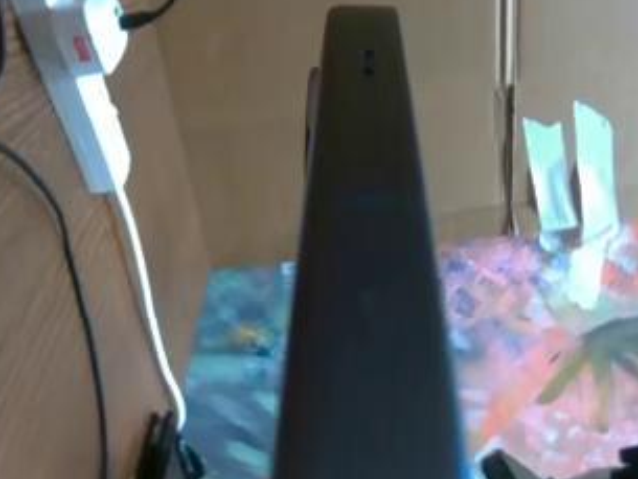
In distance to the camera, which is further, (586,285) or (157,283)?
(586,285)

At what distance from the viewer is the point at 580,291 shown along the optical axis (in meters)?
1.082

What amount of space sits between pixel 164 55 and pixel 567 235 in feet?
2.076

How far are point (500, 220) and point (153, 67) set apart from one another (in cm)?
53.2

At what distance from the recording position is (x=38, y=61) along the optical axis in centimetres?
47.6

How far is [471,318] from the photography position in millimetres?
1096

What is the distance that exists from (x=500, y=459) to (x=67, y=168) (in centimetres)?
45.0

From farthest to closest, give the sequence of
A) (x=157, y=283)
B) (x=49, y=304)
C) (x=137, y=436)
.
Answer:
(x=157, y=283)
(x=137, y=436)
(x=49, y=304)

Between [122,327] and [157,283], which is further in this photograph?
[157,283]

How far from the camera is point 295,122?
0.928 m

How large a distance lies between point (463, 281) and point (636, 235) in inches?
10.55

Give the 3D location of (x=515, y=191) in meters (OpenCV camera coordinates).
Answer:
(0.283, -0.068, 0.992)

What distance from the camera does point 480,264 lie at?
41.25 inches

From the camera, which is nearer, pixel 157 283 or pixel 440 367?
pixel 440 367

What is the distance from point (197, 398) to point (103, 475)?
673 mm

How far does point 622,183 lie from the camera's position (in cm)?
99.6

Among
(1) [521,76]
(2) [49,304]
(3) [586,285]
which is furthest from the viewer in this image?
(3) [586,285]

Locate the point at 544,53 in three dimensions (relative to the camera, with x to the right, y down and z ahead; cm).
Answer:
(29.3, -24.0, 90.6)

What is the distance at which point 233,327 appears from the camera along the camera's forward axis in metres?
1.083

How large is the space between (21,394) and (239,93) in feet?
1.942

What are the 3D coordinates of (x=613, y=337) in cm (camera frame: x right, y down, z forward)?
(49.2, 16.5, 112.8)

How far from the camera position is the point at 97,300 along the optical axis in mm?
529

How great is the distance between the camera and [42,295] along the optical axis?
0.435 m
